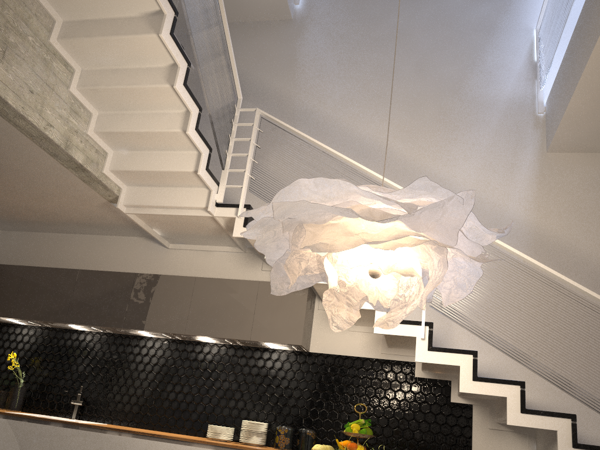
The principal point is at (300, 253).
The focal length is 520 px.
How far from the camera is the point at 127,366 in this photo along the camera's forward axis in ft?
16.1

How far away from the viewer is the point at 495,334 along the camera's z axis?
11.3 ft

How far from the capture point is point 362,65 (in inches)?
218

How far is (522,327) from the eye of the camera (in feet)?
11.2

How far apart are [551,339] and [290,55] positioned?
13.3 feet

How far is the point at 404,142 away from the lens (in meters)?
5.12

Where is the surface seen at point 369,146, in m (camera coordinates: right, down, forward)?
(0.69, -1.07, 5.19)

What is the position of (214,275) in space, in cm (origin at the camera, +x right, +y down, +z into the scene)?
(-83, 21, 505)

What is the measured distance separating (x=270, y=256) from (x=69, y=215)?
342 cm

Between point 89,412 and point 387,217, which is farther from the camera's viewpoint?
point 89,412

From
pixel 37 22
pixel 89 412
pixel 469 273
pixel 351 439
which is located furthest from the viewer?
pixel 89 412

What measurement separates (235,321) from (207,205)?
102 centimetres

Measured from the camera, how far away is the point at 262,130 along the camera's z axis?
4.36 m

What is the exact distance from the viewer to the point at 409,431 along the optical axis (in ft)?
13.8

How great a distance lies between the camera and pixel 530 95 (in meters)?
5.01

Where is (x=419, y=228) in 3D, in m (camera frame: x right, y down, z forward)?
(0.40, -0.09, 1.75)

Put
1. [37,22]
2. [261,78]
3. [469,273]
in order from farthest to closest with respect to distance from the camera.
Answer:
[261,78] → [37,22] → [469,273]

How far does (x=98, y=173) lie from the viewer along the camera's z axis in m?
4.08

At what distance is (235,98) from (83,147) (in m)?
1.31

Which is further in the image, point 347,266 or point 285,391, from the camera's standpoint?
point 285,391

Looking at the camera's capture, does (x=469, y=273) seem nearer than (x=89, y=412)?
Yes

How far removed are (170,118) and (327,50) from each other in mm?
2562

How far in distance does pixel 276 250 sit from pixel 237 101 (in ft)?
8.49
